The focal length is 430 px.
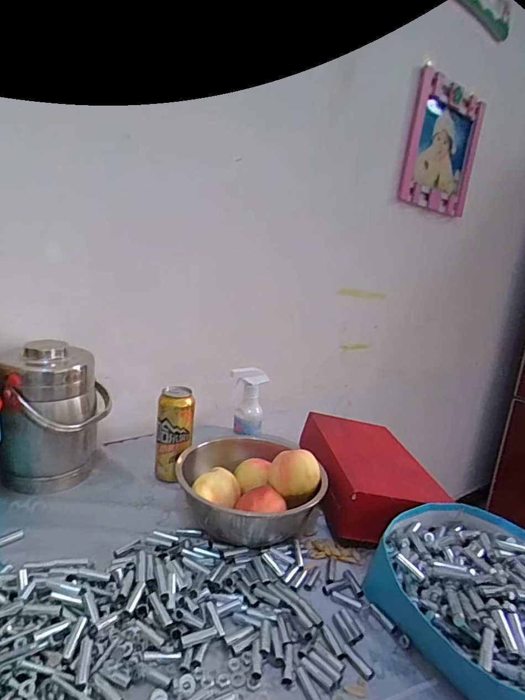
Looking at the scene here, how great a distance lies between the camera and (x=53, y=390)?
71.0cm

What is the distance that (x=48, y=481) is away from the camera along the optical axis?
712mm

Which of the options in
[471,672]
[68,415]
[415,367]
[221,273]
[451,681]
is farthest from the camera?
[415,367]

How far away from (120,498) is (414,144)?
3.851 ft

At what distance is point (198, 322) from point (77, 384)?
1.179 feet

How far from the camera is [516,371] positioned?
190.8 centimetres

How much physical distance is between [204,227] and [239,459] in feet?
1.681

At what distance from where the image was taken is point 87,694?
1.357 feet

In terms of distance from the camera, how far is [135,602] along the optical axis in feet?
1.597

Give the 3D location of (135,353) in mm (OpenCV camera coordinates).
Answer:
(-281, 7, 954)

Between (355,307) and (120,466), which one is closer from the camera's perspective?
(120,466)

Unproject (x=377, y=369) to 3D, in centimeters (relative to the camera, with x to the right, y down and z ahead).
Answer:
(38.8, 6.4, 146.3)

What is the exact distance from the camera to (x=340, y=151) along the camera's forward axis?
1003mm

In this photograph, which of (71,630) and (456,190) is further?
(456,190)

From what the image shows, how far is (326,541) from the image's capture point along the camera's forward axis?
0.679 meters

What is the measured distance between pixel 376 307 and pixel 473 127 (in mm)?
626

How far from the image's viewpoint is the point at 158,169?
2.822 ft

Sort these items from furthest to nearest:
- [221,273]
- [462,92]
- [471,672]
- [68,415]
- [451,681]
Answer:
[462,92], [221,273], [68,415], [451,681], [471,672]

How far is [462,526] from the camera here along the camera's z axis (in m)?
0.654

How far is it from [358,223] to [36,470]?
1052 millimetres

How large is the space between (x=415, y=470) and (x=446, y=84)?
44.45 inches

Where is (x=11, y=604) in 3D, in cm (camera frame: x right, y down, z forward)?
(-27.2, 27.5, 46.8)

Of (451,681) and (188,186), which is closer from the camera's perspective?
(451,681)
